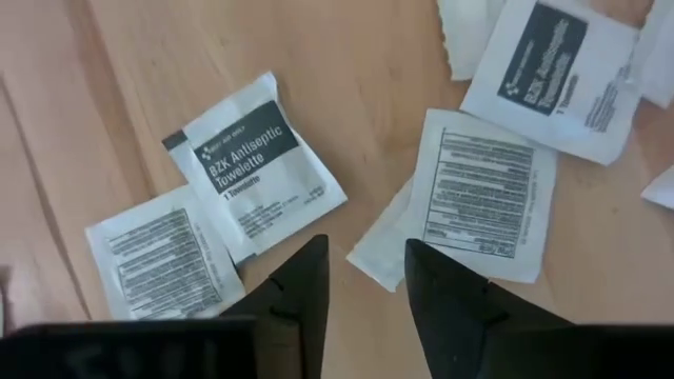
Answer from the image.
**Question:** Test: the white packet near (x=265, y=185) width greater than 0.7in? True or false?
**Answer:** true

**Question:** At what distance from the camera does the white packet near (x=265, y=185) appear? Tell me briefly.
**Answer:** In this image, the depth of the white packet near (x=265, y=185) is roughly 12.7cm.

